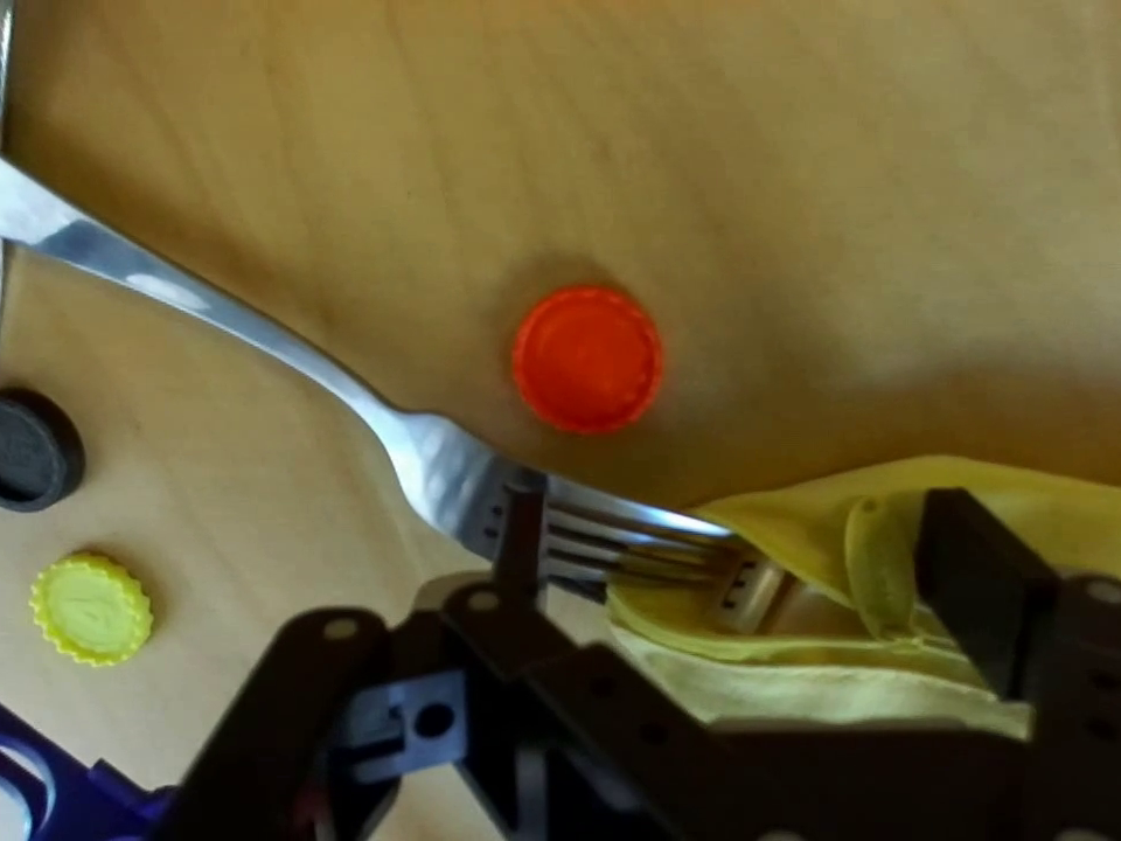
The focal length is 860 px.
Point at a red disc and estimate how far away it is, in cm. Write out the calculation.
Pixel: (587, 360)
Edge pixels: (512, 360), (663, 360)
Span in pixels = 663 − 512 = 151 px
True span ≈ 3.2 cm
Distance from the camera = focal length × true span ÷ span in pixels = 860 × 3.2 ÷ 151 = 18.2 cm
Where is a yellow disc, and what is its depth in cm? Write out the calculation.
Pixel: (91, 607)
Edge pixels: (45, 567), (138, 652)
Span in pixels = √((138 − 45)² + (652 − 567)²) = 126 px
True span ≈ 3.3 cm
Distance from the camera = focal length × true span ÷ span in pixels = 860 × 3.3 ÷ 126 = 22.5 cm
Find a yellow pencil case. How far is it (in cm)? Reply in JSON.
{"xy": [1090, 533], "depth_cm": 15.8}
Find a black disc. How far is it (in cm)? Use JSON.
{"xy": [18, 450], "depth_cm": 21.5}
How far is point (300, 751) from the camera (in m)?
0.090
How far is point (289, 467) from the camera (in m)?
0.208
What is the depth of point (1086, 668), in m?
0.096
